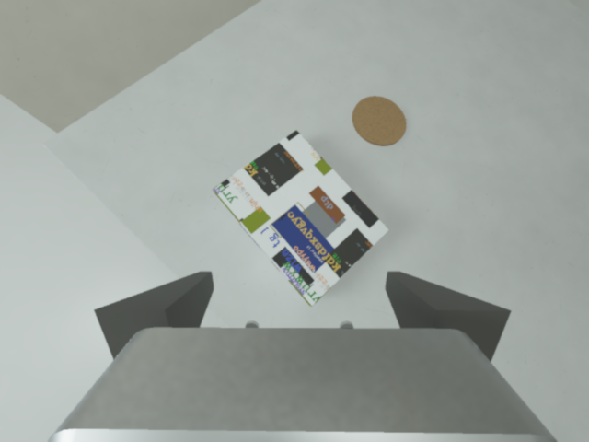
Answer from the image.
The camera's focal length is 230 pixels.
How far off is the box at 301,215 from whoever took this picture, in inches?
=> 10.6
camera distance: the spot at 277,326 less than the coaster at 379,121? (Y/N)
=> Y
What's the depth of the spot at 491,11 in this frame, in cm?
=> 45.1
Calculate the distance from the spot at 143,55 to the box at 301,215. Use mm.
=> 554
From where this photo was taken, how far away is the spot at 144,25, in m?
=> 0.472
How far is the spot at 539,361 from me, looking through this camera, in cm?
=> 29.8
